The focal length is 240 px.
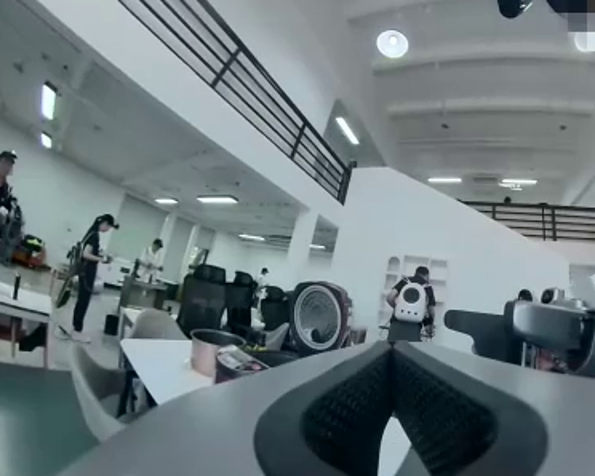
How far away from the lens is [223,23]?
2.44m

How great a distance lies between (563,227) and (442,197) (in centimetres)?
335.6

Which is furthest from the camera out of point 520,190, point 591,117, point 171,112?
point 520,190

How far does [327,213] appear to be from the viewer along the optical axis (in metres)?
4.41

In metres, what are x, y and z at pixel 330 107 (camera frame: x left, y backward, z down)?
(-0.536, -4.594, -2.665)

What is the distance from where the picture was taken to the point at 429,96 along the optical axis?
502.1 centimetres

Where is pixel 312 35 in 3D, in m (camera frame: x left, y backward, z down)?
(-0.004, -3.528, -3.485)

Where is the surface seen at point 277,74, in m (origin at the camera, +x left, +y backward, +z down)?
(0.453, -3.400, -2.472)

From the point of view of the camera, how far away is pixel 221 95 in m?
2.71

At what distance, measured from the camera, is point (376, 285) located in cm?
383.7

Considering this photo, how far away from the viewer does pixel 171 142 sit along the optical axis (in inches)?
140.04

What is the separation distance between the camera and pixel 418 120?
5.84 metres

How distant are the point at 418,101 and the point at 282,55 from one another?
4.05 m

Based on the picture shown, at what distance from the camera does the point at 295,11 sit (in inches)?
126.32

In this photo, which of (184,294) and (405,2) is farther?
(405,2)

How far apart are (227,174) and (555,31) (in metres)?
6.81

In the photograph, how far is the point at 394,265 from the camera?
3.64 meters

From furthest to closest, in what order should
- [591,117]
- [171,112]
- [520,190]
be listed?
[520,190], [591,117], [171,112]

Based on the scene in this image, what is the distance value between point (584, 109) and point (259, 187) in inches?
308.01

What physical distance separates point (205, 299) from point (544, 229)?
6369 millimetres

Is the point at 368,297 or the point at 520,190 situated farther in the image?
the point at 520,190

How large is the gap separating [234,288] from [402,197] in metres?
3.13

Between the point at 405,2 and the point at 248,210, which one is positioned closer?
the point at 405,2
